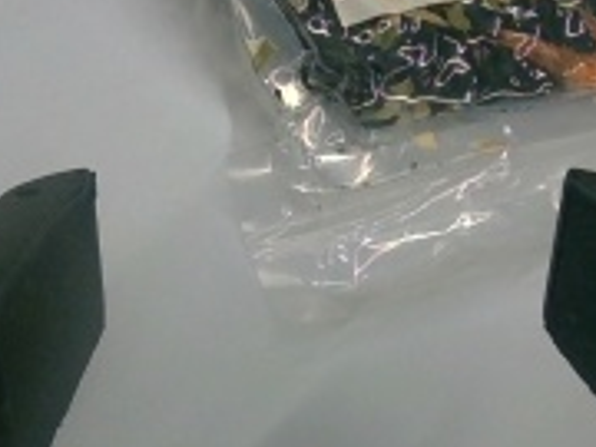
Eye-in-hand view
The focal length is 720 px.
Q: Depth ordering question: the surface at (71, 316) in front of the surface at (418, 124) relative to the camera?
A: Yep
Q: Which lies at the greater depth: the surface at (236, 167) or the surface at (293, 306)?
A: The surface at (236, 167)
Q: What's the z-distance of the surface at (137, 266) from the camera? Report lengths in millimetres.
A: 158 mm
